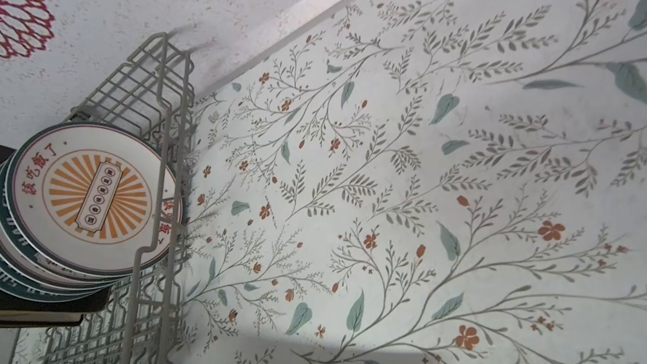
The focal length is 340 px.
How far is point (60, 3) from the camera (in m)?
0.457
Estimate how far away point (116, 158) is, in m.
0.427
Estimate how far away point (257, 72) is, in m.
0.490
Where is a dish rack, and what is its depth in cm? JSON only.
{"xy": [101, 355], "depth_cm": 46.0}
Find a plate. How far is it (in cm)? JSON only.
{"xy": [85, 172], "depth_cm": 39.6}
